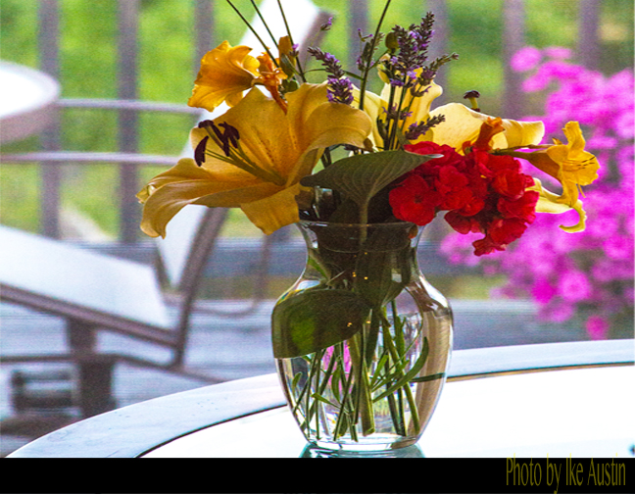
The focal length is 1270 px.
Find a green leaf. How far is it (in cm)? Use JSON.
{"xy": [366, 173], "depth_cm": 98.4}
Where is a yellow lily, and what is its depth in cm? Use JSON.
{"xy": [259, 154], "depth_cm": 103.0}
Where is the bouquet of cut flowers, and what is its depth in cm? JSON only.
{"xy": [373, 141], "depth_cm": 108.1}
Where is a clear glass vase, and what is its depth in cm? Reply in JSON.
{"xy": [362, 337], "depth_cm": 104.9}
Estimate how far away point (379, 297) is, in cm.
104.3
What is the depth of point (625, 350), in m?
1.511
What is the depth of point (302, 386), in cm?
107.7
